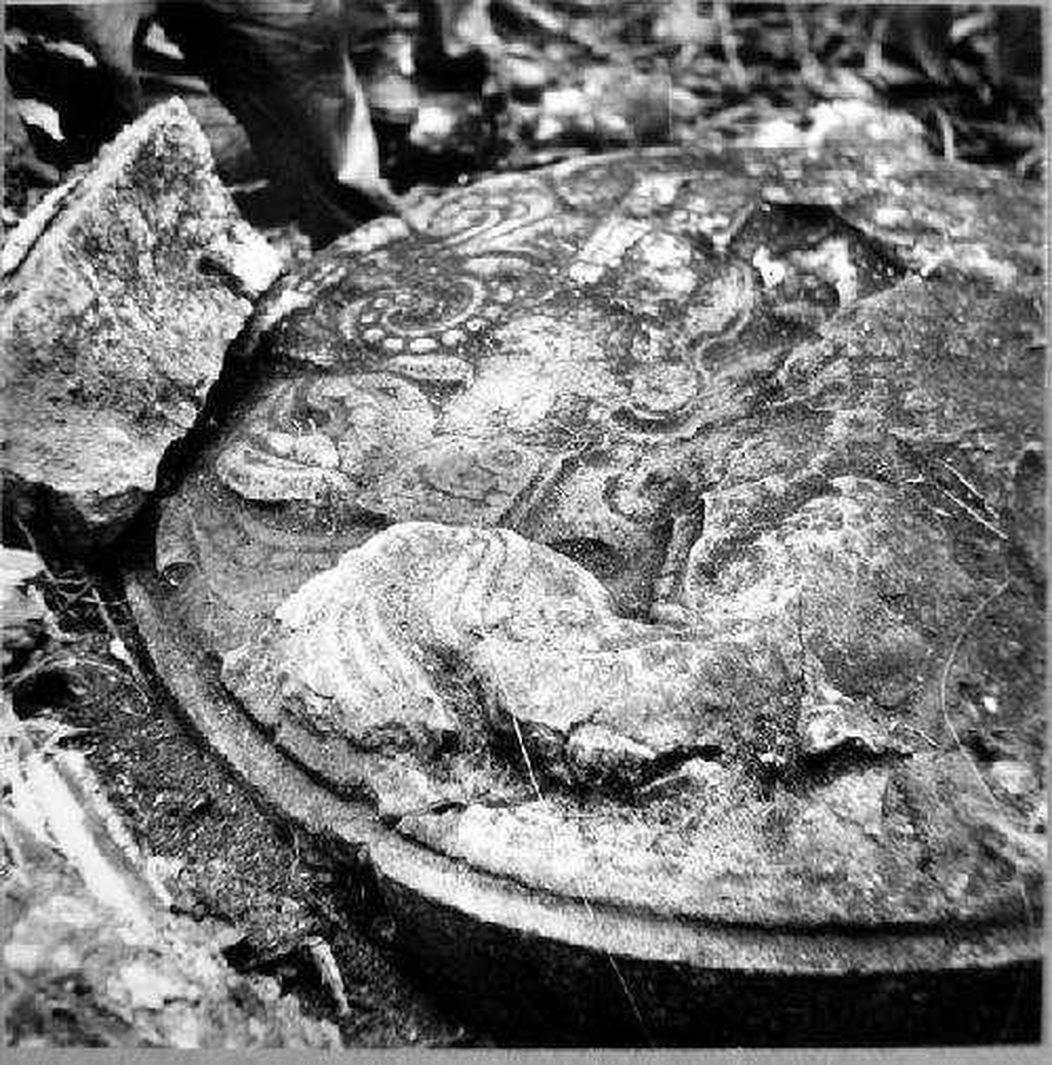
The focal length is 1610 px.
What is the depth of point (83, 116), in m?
2.154
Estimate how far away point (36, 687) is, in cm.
171.1
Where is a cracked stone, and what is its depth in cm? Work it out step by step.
Pixel: (640, 569)
Edges: (142, 575), (1038, 581)
Apparent size = √((1038 - 142)² + (581 - 575)²) = 896 px
Real size ≈ 95.0 cm
Depth = focal length × real size / apparent size = 1610 × 95.0 / 896 = 170.7 cm
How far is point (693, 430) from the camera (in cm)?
190.2
